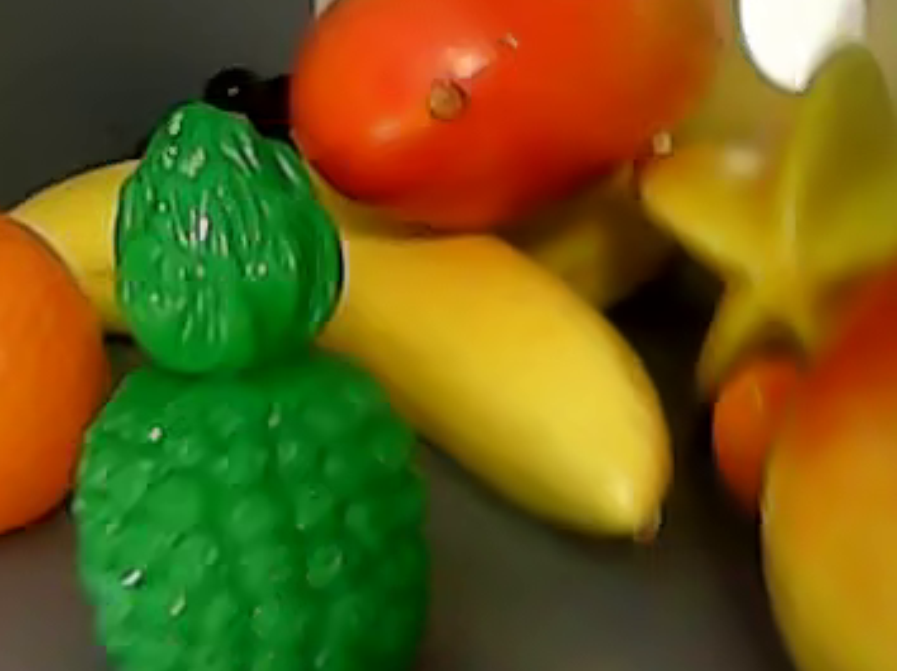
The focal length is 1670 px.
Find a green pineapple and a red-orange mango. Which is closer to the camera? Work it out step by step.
Green pineapple: pixel (247, 487), depth ≈ 18.7 cm
Red-orange mango: pixel (513, 44), depth ≈ 27.4 cm
Depths: 18.7 < 27.4
Closer: green pineapple
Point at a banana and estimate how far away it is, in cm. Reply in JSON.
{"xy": [487, 383], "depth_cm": 27.0}
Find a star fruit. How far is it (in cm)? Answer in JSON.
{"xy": [804, 193], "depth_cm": 26.6}
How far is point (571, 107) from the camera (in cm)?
28.2
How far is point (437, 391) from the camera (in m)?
0.278
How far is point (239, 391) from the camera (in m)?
0.191
